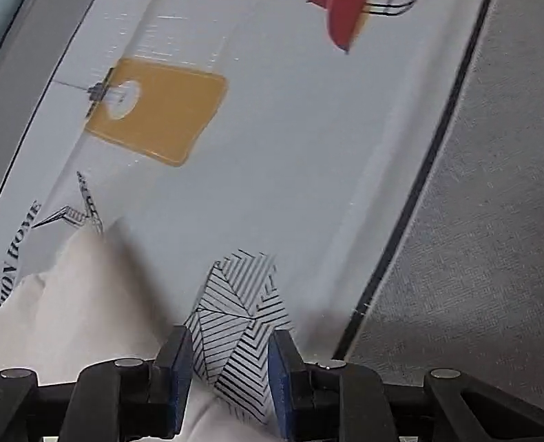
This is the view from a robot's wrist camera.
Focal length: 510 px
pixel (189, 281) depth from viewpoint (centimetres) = 25.6
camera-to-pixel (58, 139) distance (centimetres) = 35.8
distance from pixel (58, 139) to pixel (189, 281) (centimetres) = 18.1
